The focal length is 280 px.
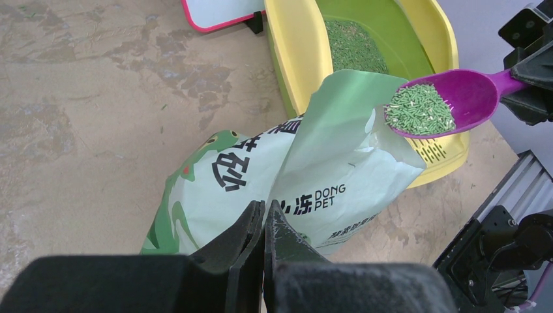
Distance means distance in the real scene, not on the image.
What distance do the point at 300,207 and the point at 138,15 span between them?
416 millimetres

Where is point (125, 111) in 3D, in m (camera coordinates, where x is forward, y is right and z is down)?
(0.364, -0.203, -0.062)

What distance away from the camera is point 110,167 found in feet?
1.10

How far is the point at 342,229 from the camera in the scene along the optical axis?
21.3 cm

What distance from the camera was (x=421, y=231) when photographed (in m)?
0.46

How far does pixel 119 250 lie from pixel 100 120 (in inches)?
6.39

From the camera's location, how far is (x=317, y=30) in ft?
1.07

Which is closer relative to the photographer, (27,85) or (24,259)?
(24,259)

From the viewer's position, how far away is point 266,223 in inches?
4.28

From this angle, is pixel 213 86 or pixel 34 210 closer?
pixel 34 210

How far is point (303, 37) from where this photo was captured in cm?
34.6

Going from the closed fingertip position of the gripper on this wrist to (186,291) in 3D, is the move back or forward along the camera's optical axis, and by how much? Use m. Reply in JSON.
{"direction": "back", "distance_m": 0.114}

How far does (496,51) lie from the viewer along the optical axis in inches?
22.55

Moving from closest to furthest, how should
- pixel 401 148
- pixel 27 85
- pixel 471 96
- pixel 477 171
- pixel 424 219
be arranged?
pixel 401 148 → pixel 471 96 → pixel 27 85 → pixel 424 219 → pixel 477 171

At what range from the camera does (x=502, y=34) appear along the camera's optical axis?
1.209 ft

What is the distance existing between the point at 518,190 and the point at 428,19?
0.40m

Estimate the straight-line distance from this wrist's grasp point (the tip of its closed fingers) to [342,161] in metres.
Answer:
0.06

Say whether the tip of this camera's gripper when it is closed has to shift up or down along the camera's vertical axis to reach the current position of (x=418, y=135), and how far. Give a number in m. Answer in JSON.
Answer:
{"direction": "up", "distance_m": 0.045}

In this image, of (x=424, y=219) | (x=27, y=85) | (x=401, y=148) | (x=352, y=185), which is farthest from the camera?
(x=424, y=219)

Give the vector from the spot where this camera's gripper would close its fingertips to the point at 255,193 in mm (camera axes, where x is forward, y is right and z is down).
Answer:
(11, -7, -6)

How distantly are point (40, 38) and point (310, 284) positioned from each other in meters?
0.48

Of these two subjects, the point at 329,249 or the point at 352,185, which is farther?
the point at 329,249

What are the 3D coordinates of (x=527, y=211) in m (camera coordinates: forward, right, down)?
(0.555, 0.494, 0.105)

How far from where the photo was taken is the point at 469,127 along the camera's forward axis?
250 mm

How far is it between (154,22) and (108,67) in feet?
0.34

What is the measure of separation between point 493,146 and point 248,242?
698 mm

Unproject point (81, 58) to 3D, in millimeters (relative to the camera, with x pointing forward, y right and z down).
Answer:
(368, -265, -134)
